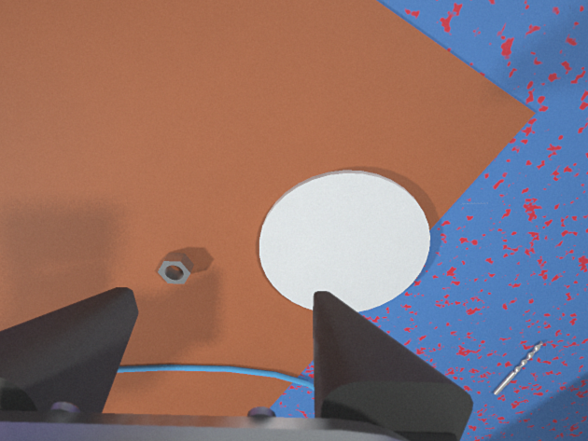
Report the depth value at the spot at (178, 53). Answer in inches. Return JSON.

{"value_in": 6.1}

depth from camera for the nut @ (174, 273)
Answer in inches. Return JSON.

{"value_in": 8.4}

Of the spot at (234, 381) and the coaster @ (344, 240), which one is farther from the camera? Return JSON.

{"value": "spot at (234, 381)"}

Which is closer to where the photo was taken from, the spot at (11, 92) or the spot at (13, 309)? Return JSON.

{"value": "spot at (11, 92)"}

